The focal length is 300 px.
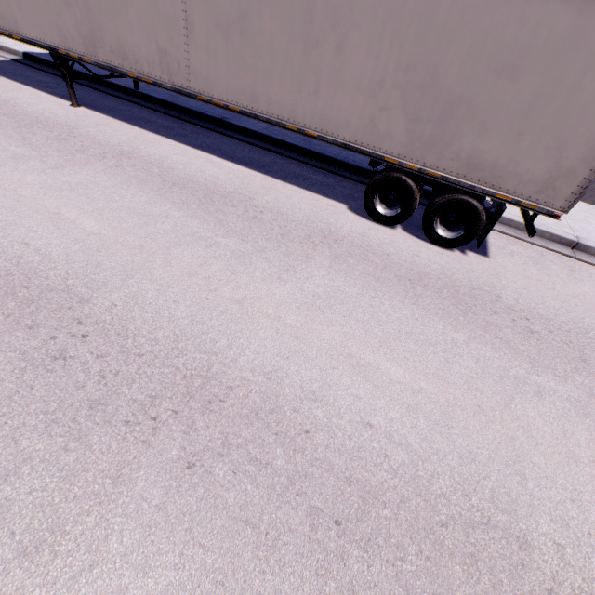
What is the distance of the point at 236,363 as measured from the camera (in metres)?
3.29

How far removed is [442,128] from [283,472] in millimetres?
5561

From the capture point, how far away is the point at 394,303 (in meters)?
4.54

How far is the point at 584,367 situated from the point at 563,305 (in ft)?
5.13

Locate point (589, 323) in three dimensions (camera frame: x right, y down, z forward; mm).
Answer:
(4999, 437, 5086)

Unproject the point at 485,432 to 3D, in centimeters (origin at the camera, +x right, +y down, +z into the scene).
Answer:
(203, 146, 321)

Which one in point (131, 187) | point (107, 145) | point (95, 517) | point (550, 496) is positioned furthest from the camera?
point (107, 145)

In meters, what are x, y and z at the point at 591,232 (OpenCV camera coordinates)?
(7.50, -1.65, 7.58)

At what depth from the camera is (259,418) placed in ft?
9.48

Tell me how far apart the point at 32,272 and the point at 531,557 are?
5924 mm

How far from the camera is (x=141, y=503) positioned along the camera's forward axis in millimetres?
2262

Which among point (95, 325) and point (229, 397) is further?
point (95, 325)

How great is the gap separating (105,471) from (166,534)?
2.29 ft

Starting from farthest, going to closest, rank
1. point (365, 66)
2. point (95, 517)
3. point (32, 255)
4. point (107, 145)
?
point (107, 145)
point (365, 66)
point (32, 255)
point (95, 517)

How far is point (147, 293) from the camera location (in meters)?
3.81

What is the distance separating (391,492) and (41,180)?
710 cm

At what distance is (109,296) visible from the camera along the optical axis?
3.66 meters

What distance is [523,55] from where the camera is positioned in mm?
4117

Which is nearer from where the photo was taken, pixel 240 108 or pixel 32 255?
pixel 32 255

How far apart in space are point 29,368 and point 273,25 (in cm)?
624

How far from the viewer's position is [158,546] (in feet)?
6.91

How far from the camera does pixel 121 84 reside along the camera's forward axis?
32.5 ft

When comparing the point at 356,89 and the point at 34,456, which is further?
the point at 356,89
